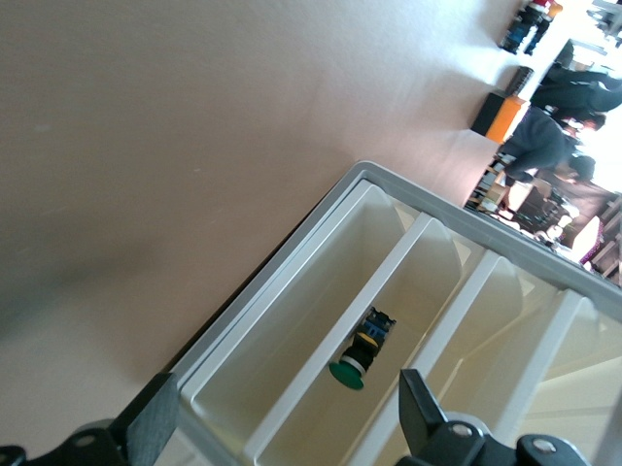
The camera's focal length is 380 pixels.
At what distance from the camera does the green-capped button at (362, 352) appear? Roughly is fine.
357 millimeters
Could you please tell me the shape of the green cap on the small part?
The green cap is round, like a disc.
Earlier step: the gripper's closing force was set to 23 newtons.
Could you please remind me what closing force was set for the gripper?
The gripper's closing force was set to 23 newtons.
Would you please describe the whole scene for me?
A pale tray with a grey rim and long divided compartments sits on a smooth tabletop, with a small green-capped part in one compartment. Dark gripper fingers show along the bottom edge. In the tilted background there are more small parts on the table, an orange and black object, and people in dark clothing.
distance camera point (296, 209)
Roughly is fine.
328 millimeters
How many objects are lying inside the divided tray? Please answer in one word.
One
Please compute the straight-line distance between point (296, 209) and the green-capped button at (362, 352). Roughly is fine.
150 millimeters
